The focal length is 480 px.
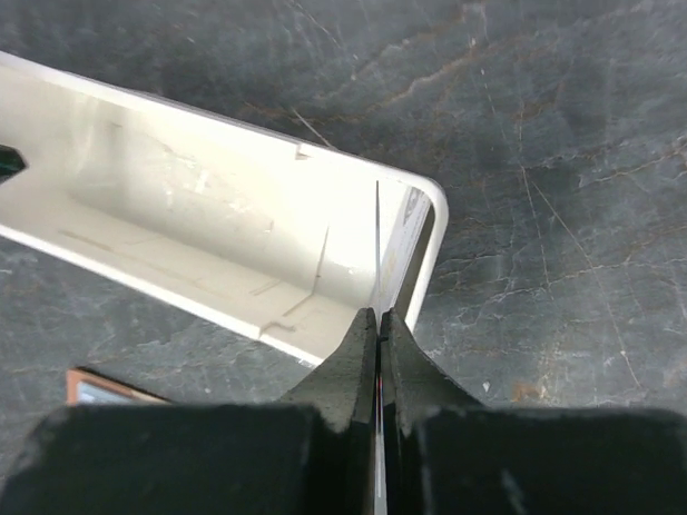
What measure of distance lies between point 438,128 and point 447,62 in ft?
0.105

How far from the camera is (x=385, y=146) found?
0.257 m

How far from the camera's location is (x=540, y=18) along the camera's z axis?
0.217 meters

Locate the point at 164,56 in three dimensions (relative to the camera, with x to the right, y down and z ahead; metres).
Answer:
(-0.106, -0.121, 0.298)

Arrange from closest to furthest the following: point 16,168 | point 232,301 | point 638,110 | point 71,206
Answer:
point 638,110
point 232,301
point 16,168
point 71,206

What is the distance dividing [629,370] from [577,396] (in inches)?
1.17

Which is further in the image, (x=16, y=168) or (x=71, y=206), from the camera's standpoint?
(x=71, y=206)

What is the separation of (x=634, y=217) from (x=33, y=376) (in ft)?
1.460

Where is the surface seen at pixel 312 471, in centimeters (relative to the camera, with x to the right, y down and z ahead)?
(-0.2, 1.7, 3.8)

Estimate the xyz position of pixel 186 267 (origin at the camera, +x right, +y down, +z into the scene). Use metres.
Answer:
(-0.089, 0.006, 0.284)

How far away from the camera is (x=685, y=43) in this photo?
0.197 metres

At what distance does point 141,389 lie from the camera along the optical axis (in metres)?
0.364

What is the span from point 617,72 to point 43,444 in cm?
24.7

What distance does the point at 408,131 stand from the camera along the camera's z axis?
0.824 feet

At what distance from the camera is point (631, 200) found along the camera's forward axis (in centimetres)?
21.7

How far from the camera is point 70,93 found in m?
0.308

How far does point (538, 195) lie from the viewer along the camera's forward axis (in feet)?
0.763

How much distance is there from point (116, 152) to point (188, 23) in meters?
0.094

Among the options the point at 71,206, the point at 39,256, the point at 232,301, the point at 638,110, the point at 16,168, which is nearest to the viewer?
the point at 638,110

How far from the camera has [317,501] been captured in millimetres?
41

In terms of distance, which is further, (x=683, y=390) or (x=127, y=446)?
(x=683, y=390)

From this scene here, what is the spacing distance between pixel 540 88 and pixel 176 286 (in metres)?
0.209
